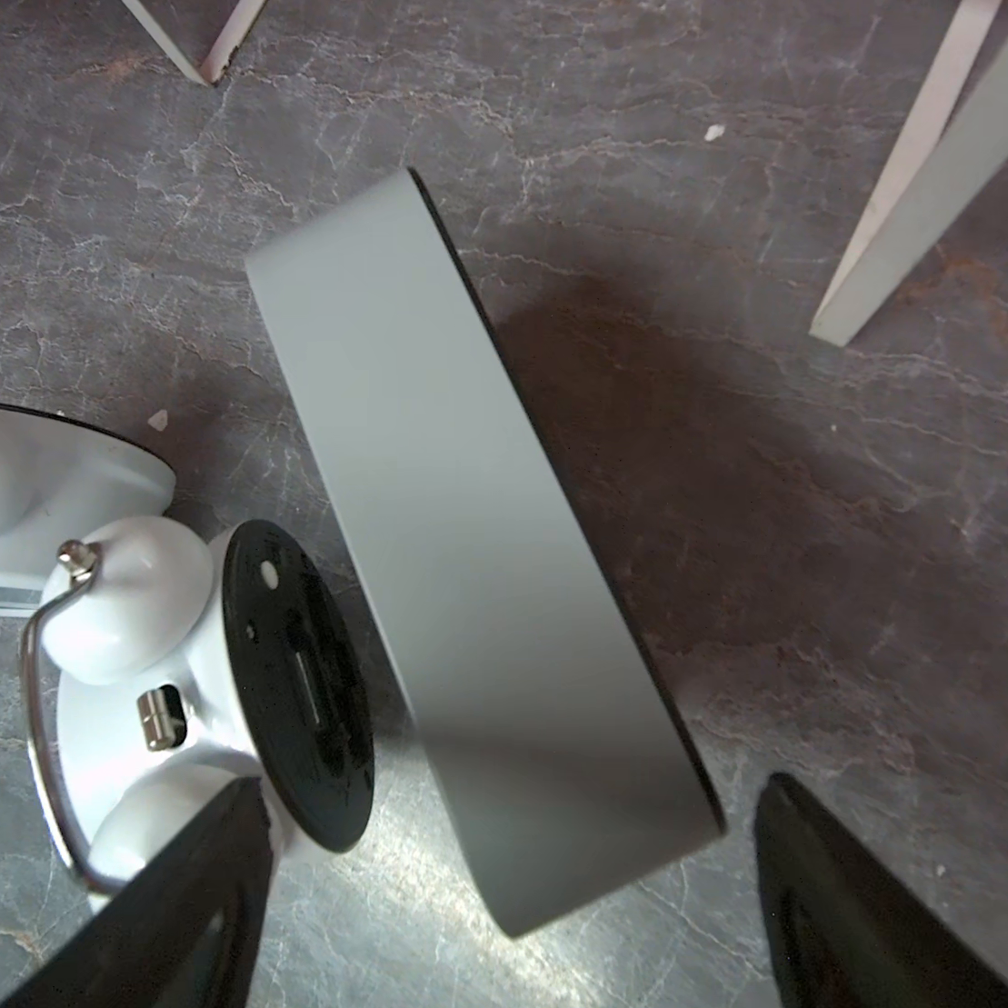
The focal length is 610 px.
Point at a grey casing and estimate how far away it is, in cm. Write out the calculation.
Pixel: (577, 790)
Endpoints: (300, 229), (618, 887)
Span in the image = sqrt((618 - 300)^2 + (887 - 229)^2) = 731 px
Real span ≈ 13.1 cm
Depth = focal length * real span / span in the image = 610 * 13.1 / 731 = 10.9 cm
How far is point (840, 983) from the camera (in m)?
0.073
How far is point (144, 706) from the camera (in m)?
0.126
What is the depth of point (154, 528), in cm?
13.8
